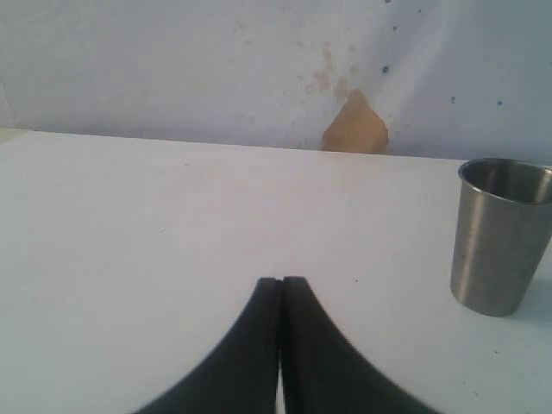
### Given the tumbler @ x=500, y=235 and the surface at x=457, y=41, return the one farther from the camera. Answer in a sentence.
In terms of distance to the camera, between the tumbler @ x=500, y=235 and the surface at x=457, y=41 the larger belongs to the surface at x=457, y=41.

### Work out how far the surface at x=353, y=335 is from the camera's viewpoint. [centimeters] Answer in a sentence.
The surface at x=353, y=335 sits 33.8 centimeters from the camera.

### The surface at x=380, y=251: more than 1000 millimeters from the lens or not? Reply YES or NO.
NO.

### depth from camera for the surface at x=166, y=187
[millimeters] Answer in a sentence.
The camera is separated from the surface at x=166, y=187 by 570 millimeters.

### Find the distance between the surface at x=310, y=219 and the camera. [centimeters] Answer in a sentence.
Along the camera's viewing axis, the surface at x=310, y=219 is 50.4 centimeters out.

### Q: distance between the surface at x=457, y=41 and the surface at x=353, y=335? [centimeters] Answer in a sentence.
The estimated distance from the surface at x=353, y=335 to the surface at x=457, y=41 is 49.0 centimeters.

